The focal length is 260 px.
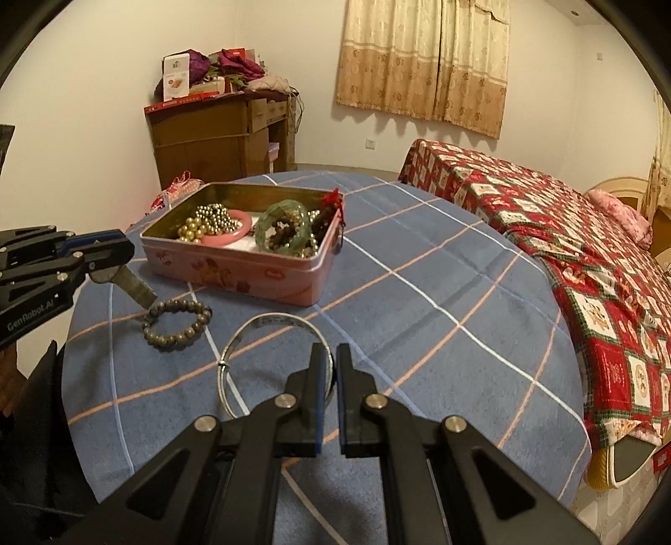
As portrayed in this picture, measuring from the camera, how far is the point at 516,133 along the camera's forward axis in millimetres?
1662

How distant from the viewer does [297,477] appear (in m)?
0.116

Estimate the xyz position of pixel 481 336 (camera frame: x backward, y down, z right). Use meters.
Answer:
(-0.200, 0.045, 0.140)

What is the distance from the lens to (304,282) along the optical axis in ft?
0.677

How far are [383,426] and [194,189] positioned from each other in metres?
1.353

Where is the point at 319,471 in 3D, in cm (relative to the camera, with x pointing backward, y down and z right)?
(-12.1, 10.7, -0.5)

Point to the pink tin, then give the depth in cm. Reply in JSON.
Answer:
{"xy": [252, 268], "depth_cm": 20.7}

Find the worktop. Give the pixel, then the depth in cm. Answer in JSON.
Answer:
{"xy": [440, 294], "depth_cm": 24.3}

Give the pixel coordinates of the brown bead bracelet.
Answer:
(176,325)

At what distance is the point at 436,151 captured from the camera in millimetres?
948

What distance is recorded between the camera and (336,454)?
0.130m

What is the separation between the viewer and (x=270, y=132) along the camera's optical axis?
5.383 ft

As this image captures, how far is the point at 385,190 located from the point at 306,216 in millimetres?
232

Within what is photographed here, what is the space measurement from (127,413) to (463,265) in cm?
36.3

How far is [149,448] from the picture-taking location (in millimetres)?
111

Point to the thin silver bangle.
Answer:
(273, 325)

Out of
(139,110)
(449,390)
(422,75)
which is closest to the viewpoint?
(449,390)

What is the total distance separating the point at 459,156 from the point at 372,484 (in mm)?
1189

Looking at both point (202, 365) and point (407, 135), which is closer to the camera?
point (202, 365)

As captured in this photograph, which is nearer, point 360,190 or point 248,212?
point 248,212

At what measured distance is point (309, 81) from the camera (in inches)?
66.40
